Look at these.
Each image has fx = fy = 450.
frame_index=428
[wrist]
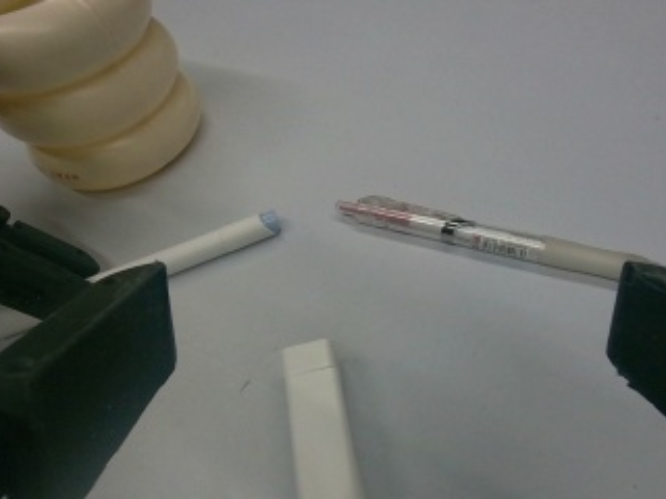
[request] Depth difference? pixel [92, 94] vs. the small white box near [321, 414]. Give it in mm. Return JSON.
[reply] {"estimate_mm": 70}
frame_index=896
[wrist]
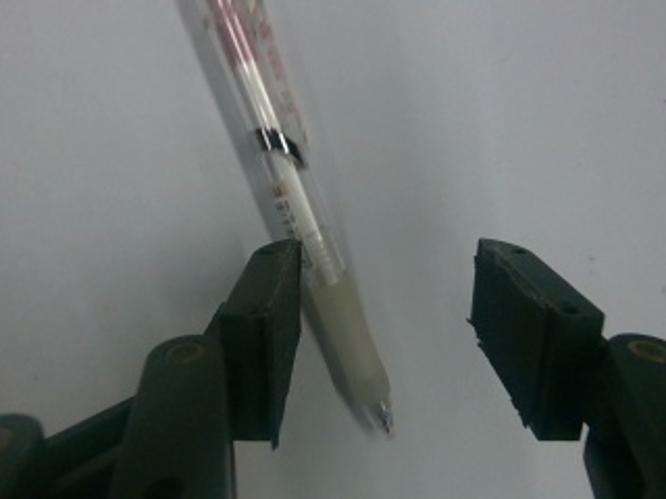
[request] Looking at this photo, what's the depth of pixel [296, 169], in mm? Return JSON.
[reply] {"estimate_mm": 110}
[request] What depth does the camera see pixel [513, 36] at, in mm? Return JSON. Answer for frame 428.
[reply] {"estimate_mm": 293}
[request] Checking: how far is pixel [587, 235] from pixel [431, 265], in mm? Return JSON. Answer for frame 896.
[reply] {"estimate_mm": 69}
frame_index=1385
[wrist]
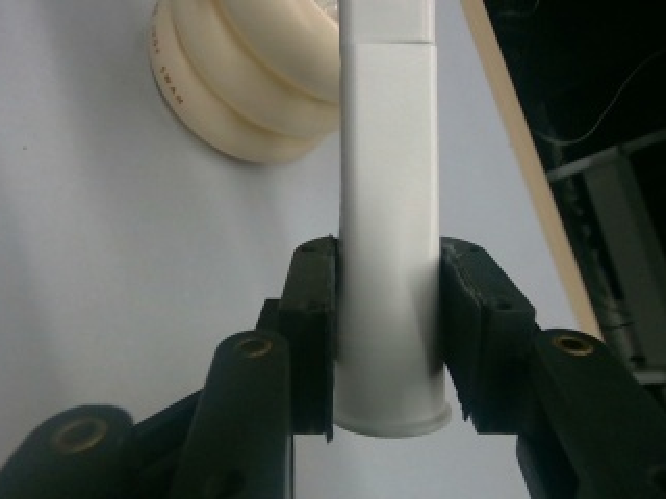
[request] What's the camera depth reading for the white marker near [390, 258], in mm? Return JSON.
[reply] {"estimate_mm": 83}
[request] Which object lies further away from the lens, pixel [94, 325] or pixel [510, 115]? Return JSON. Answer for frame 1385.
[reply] {"estimate": "pixel [510, 115]"}
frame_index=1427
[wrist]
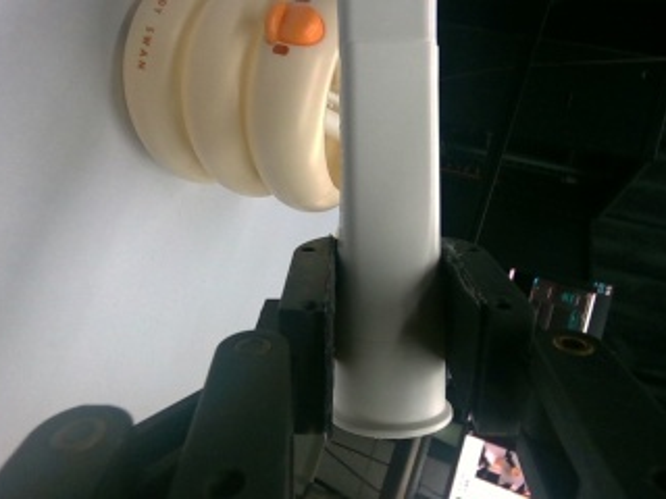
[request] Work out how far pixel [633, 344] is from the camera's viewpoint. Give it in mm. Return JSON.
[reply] {"estimate_mm": 2360}
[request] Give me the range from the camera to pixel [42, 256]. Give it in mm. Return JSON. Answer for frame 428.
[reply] {"estimate_mm": 203}
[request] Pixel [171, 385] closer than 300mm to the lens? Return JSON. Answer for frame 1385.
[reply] {"estimate": true}
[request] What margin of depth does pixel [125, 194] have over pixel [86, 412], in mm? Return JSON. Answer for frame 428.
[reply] {"estimate_mm": 198}
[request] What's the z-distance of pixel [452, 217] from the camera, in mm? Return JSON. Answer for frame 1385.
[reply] {"estimate_mm": 337}
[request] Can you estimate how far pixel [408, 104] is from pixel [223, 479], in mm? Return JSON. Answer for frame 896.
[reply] {"estimate_mm": 111}
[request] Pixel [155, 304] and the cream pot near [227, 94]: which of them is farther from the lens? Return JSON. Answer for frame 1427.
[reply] {"estimate": "pixel [155, 304]"}
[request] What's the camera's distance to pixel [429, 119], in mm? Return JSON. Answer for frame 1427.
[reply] {"estimate_mm": 82}
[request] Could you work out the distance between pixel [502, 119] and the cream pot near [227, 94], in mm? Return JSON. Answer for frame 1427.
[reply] {"estimate_mm": 1316}
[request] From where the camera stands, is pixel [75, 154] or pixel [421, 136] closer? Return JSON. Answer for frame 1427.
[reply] {"estimate": "pixel [421, 136]"}
